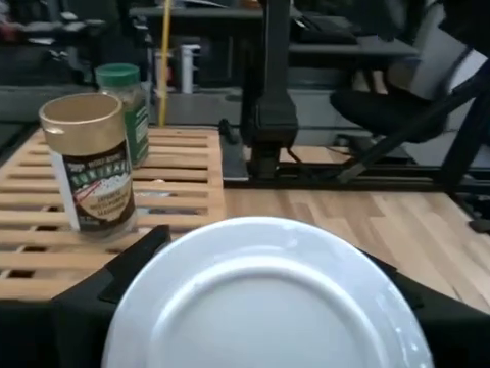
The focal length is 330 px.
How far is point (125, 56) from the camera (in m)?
2.61
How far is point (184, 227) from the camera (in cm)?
29.9
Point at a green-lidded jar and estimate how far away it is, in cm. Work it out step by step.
Position in the image: (117, 76)
Opposite edges: (114, 63), (145, 158)
Apparent size = sqrt((145 - 114)^2 + (158 - 63)^2) = 100 px
Actual size ≈ 10.8 cm
Distance = focal length * actual size / apparent size = 330 * 10.8 / 100 = 35.6 cm
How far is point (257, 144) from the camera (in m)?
0.61
